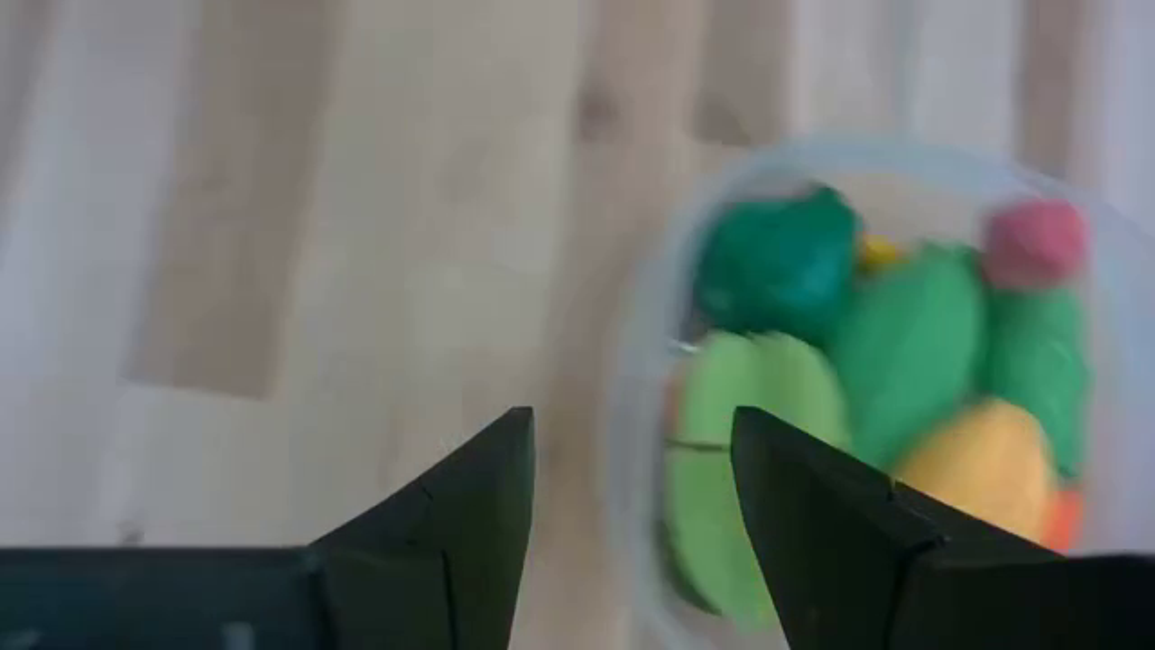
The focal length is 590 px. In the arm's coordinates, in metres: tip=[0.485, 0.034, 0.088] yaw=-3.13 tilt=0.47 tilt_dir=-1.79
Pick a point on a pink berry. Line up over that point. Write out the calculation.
Pink berry: pixel (1036, 228)
Where the gripper would land: (579, 408)
Offset right in the image ≈ 0.128 m
Offset up in the image ≈ 0.054 m
Image right, in the arm's axes = (cos(yaw), sin(yaw)) = (cos(-3.13), sin(-3.13)) = (-1.000, -0.012)
Image up, in the arm's axes = (-sin(yaw), cos(yaw)) = (0.012, -1.000)
Move = offset right * image right + offset up * image up = 0.128 * (-1.000, -0.012) + 0.054 * (0.012, -1.000) = (-0.127, -0.056) m
Target = tip + move = (0.485, 0.034) + (-0.127, -0.056) = (0.358, -0.022) m
Distance to move = sqrt((-0.127)^2 + (-0.056)^2) = 0.139 m
Already lined up (within 0.02 m)? 0.139 >= 0.02, so no
